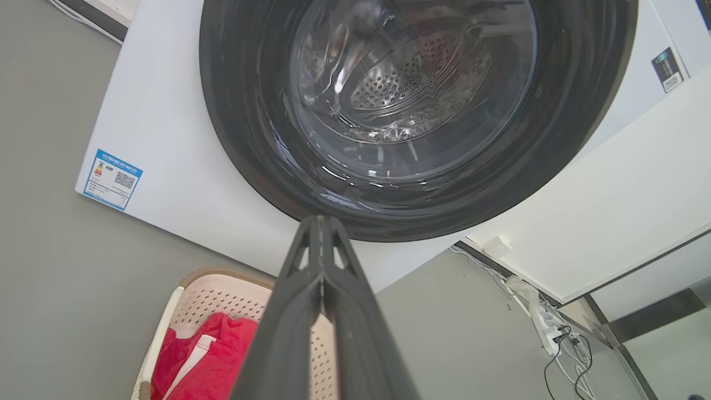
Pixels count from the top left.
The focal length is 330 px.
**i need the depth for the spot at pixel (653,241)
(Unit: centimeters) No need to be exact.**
150 centimeters

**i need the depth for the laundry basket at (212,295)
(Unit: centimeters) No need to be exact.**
46 centimeters

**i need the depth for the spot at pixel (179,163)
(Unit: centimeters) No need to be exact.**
45 centimeters

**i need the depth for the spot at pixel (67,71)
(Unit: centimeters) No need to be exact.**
61 centimeters

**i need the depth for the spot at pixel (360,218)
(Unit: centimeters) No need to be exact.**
50 centimeters

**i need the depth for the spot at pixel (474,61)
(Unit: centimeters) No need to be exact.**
41 centimeters

